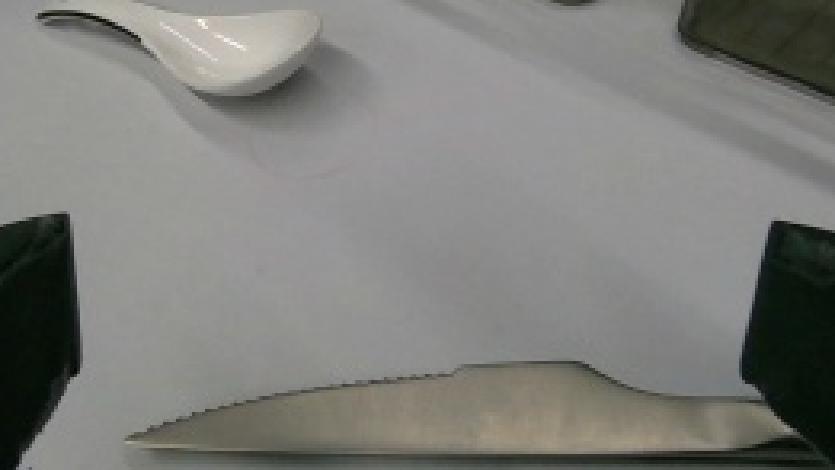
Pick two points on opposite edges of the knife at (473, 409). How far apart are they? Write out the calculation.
Actual size ≈ 1.9 cm
Edges: (473, 456), (474, 367)
Size in the image = √((474 - 473)² + (456 - 367)²) = 89 px
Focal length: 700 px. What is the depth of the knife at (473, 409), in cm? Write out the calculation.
Distance = focal length · actual size / size in the image = 700 · 1.9 / 89 = 14.9 cm
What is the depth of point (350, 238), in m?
0.181
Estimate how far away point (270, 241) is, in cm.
18.3
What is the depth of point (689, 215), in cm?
17.0
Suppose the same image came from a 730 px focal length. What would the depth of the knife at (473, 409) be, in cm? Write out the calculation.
Distance = focal length · actual size / size in the image = 730 · 1.9 / 89 = 15.6 cm
